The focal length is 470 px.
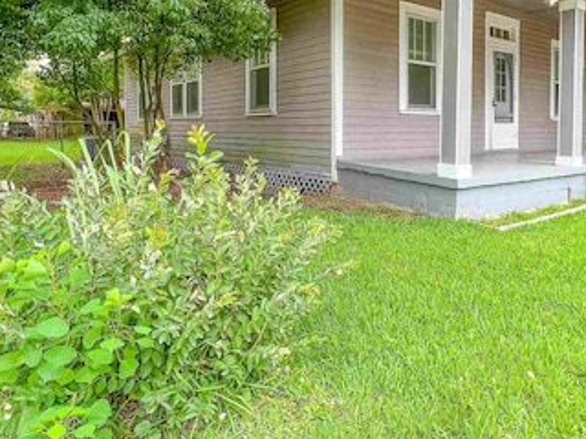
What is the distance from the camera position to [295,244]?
7.06 feet

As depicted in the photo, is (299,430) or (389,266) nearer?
(299,430)

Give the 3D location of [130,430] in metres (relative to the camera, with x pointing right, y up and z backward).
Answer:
(-0.57, -0.75, -1.94)

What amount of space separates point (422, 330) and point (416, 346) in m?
0.19

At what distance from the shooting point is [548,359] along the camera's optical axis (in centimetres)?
218

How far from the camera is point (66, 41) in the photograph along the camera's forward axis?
4.44 meters

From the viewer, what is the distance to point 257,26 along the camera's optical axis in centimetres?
558

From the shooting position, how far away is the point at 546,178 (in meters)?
5.62

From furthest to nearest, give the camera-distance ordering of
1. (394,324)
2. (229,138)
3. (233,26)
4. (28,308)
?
(229,138) > (233,26) > (394,324) > (28,308)

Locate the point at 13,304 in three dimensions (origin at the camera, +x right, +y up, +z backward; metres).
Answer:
(-0.84, -0.24, -1.59)

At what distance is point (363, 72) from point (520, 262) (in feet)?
12.0

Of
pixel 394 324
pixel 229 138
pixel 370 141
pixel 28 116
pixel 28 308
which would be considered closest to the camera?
pixel 28 308

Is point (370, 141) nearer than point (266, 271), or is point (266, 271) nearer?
point (266, 271)

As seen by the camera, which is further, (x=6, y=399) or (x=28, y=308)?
(x=6, y=399)

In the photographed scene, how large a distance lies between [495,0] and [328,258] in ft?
20.2

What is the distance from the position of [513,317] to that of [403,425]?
3.74 feet

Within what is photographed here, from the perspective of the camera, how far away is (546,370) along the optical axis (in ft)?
6.85

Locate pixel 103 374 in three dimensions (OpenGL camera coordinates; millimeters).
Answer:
(-622, -498, -1770)

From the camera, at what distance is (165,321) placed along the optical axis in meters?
1.71

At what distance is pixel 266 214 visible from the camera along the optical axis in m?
1.99

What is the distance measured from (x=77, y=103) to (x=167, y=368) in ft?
17.6

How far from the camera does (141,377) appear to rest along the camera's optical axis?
181 cm

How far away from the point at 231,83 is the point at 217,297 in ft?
23.1
